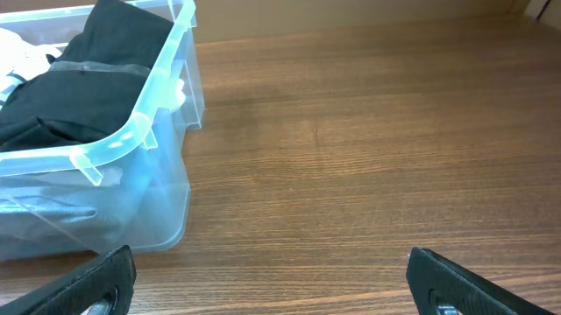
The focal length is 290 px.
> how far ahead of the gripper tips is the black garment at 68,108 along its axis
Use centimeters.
13.4 centimeters in the pointing direction.
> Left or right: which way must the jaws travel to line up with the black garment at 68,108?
From what I can see, left.
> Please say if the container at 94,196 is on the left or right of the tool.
For the container at 94,196, it's left.
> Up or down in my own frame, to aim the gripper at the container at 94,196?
It's down.
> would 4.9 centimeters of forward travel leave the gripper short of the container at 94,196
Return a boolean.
true
